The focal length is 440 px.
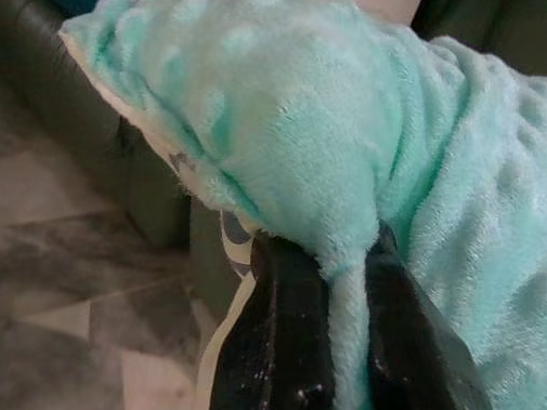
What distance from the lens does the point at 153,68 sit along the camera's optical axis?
0.377 feet

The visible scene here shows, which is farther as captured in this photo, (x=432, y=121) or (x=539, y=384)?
(x=432, y=121)

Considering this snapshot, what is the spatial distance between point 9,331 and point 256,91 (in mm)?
1095

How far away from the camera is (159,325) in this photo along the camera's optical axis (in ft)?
3.477

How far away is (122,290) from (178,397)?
0.316 metres

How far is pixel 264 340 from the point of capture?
6.2 cm

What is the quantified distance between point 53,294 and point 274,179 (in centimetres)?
113.5

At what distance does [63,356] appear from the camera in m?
0.959

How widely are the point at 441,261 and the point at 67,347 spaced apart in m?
1.043

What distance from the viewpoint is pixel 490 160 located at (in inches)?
4.32

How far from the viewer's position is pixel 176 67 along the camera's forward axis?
10.9cm

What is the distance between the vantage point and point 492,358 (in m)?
0.086

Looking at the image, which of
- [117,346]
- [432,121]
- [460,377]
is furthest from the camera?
[117,346]

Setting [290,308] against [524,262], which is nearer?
[290,308]

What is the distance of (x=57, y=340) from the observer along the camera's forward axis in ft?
3.226

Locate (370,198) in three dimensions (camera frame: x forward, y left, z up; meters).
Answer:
(0.080, -0.018, 0.001)

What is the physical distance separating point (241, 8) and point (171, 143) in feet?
0.133

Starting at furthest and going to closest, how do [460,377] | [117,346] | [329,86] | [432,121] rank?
[117,346] > [432,121] > [329,86] > [460,377]

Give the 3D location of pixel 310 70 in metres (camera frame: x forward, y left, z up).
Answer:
(0.085, -0.007, 0.026)

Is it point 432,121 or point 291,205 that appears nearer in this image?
point 291,205

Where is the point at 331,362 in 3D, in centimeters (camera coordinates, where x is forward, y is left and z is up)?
(6.3, -0.8, -2.3)

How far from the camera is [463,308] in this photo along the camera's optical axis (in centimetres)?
9.0

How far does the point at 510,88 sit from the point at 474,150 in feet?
0.119
